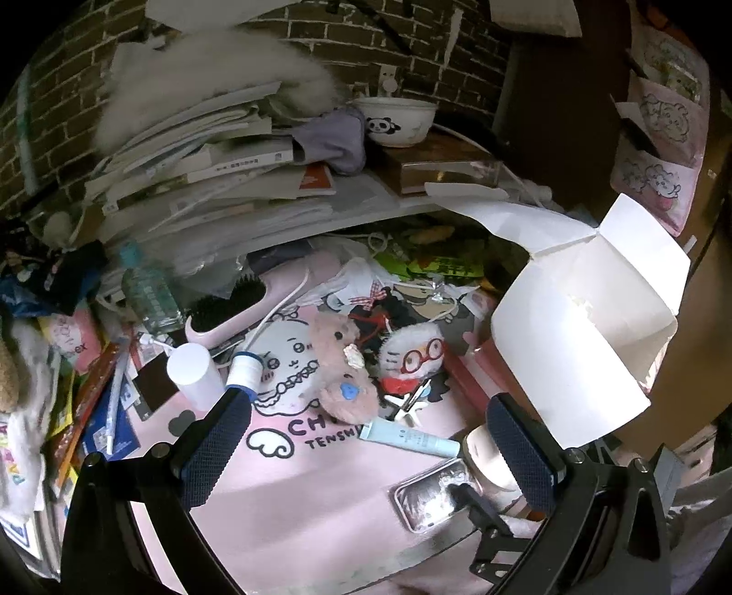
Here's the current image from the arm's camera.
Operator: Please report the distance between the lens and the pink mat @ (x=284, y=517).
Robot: 16.2 cm
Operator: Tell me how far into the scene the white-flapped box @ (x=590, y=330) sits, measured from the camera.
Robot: 14.5 cm
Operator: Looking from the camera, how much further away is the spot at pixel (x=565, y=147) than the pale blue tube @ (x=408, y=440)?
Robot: 23.2 cm
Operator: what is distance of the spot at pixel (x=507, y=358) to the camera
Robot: 20.1 cm
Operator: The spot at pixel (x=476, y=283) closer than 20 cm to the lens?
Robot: nope
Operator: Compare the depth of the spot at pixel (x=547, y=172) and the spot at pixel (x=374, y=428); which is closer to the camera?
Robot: the spot at pixel (x=374, y=428)
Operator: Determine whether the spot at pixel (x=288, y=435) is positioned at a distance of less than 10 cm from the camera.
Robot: nope
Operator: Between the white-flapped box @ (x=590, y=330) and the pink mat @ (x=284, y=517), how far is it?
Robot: 25.6 cm
